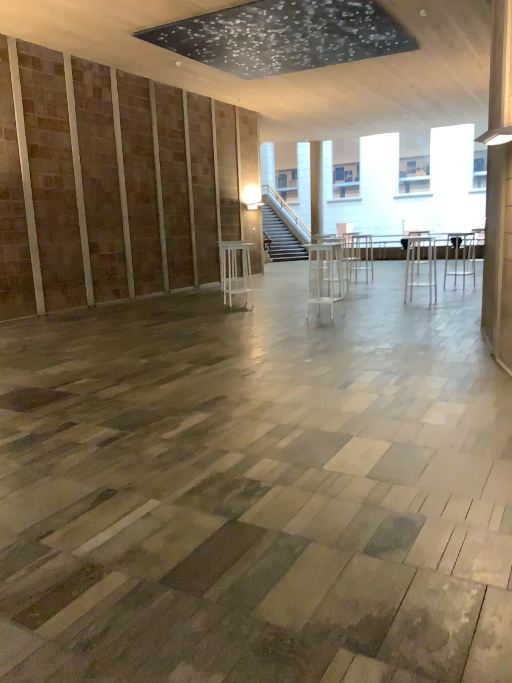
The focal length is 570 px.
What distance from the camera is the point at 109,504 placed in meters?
3.13

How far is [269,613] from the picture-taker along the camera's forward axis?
7.27ft

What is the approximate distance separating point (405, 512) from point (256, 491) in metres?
0.84

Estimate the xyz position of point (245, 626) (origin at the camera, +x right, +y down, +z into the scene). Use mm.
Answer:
(-44, 1089, 2145)

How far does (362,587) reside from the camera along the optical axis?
2359 millimetres

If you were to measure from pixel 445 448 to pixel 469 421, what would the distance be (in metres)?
0.57

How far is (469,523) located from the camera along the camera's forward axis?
282 cm

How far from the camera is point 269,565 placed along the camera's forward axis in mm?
2531

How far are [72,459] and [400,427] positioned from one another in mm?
2320

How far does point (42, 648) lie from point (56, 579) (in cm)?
41

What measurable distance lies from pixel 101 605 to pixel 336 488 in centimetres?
146

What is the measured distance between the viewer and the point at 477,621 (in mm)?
2131

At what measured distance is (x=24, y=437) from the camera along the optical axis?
4.15 m

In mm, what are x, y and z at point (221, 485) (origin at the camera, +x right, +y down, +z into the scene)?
(-210, 858, 3326)

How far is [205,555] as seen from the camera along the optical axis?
8.62 feet

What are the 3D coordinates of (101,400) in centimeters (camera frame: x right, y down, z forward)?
(-135, 53, 492)

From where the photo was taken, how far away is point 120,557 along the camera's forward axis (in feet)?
8.60
